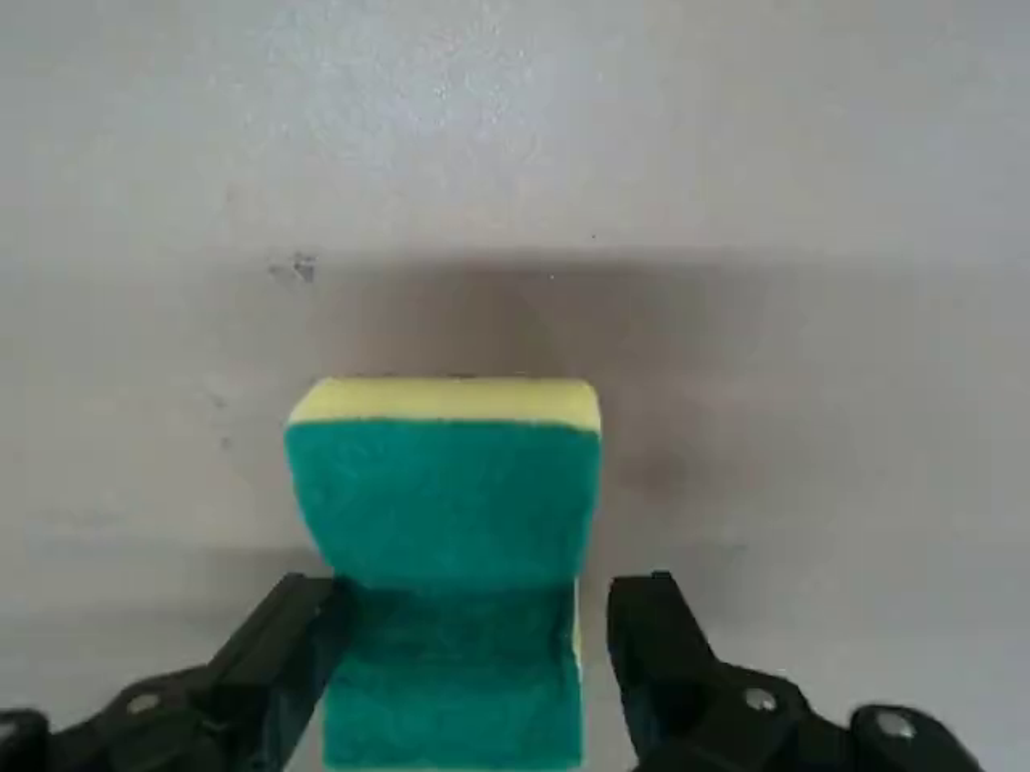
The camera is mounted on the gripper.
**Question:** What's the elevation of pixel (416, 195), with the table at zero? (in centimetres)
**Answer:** Its height is 0 cm.

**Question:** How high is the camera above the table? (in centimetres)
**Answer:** It's 15 cm up.

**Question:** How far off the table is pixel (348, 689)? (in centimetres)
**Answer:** It's 3 cm up.

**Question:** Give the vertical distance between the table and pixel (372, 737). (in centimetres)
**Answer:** It's 3 cm up.

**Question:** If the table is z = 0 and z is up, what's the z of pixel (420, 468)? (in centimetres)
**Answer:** It's 3 cm up.

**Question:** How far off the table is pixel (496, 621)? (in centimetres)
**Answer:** It's 3 cm up.

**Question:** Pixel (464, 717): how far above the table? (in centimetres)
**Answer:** It's 3 cm up.

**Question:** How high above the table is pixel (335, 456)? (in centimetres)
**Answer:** Its height is 3 cm.

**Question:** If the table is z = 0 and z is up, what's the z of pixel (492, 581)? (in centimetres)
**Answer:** It's 3 cm up.

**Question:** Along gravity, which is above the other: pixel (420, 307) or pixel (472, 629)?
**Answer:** Pixel (472, 629) is higher.

